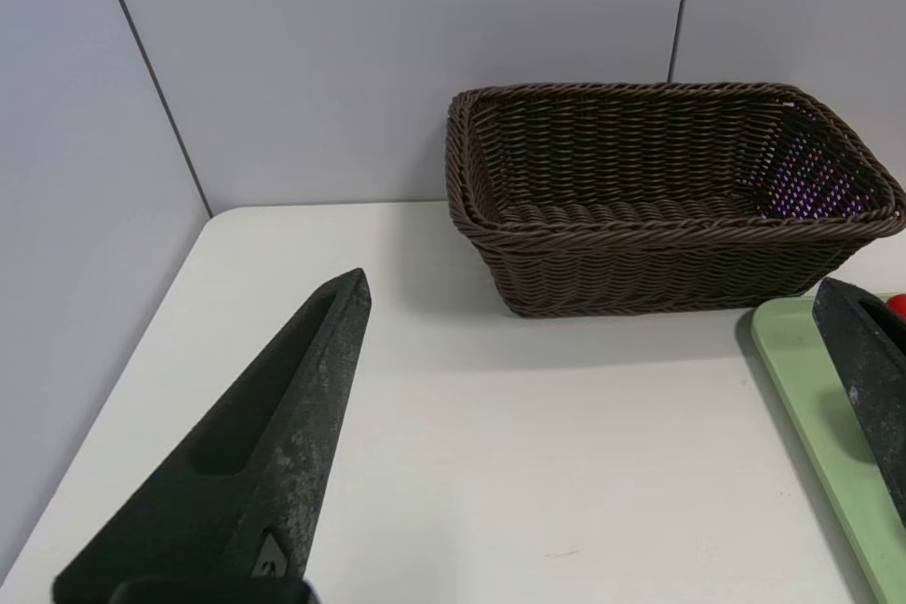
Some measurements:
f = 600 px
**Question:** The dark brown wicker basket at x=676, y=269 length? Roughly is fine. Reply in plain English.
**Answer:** It measures roughly 0.29 meters.

